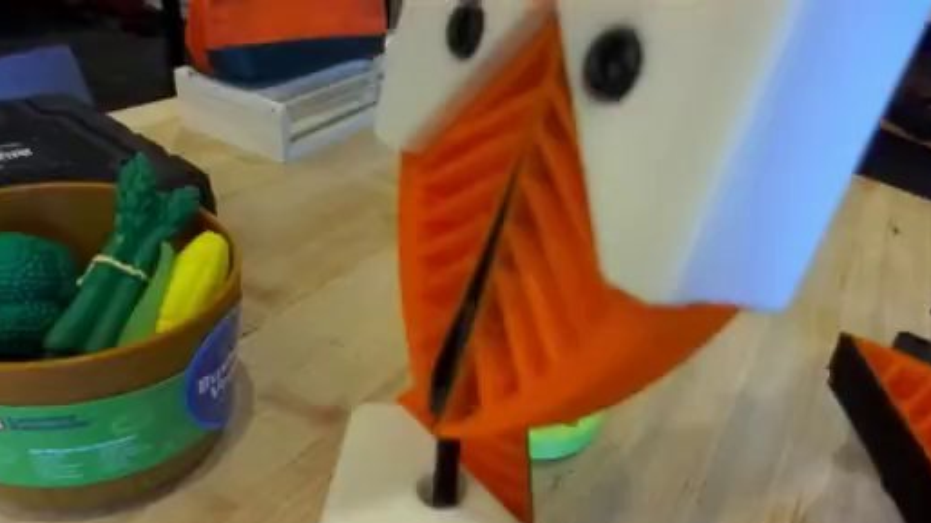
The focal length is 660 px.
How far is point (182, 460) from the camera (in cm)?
30.5
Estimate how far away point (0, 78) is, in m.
1.222
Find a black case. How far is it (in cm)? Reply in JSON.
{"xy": [62, 136], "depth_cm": 43.1}
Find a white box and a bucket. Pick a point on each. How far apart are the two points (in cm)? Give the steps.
White box: pixel (278, 109), depth ≈ 55.8 cm
Bucket: pixel (82, 361), depth ≈ 23.5 cm
Gap across the image ≈ 20.6 cm
Depth gap = 55.8 - 23.5 = 32.3 cm
Straight-line distance = √(gap across the image² + depth gap²) = √(20.6² + 32.3²) = 38.3 cm
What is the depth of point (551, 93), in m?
0.119
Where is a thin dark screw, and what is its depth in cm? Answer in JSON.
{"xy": [446, 475], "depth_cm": 13.2}
